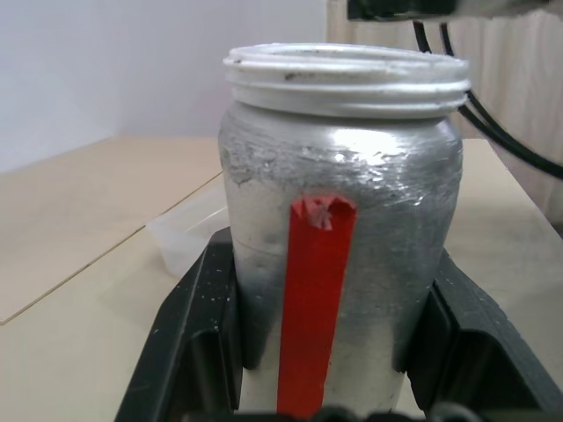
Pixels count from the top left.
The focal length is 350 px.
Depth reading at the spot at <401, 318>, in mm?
64mm
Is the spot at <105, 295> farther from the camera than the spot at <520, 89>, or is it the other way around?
the spot at <520, 89>
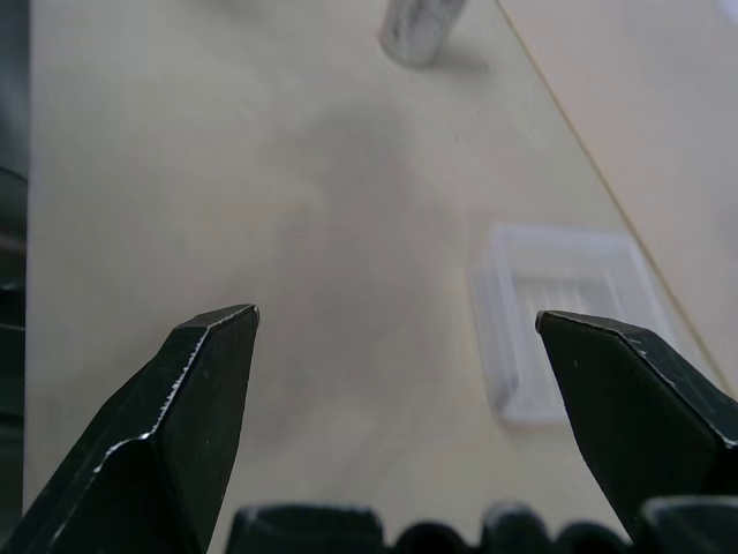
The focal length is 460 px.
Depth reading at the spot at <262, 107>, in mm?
304mm
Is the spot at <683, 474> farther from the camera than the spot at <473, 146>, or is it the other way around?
the spot at <473, 146>
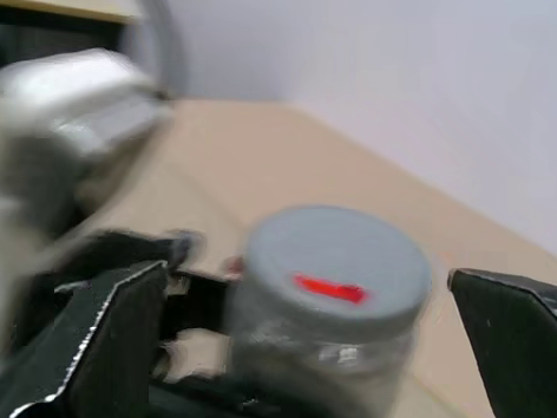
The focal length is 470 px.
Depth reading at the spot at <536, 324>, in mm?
73mm
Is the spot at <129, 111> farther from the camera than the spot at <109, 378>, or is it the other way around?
the spot at <129, 111>
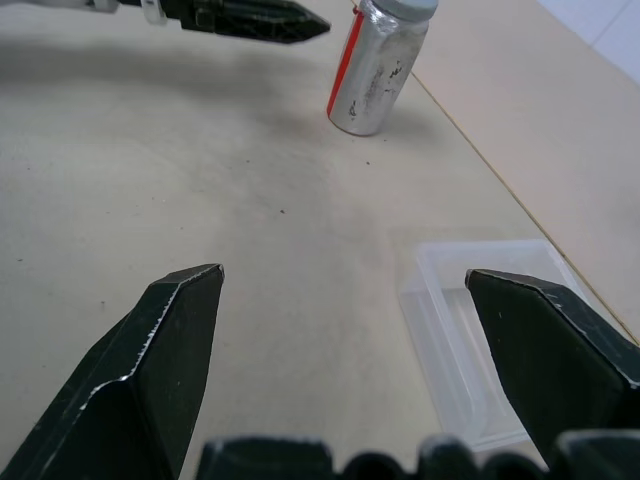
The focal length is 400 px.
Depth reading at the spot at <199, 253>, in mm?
227mm
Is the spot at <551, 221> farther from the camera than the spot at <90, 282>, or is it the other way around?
the spot at <551, 221>
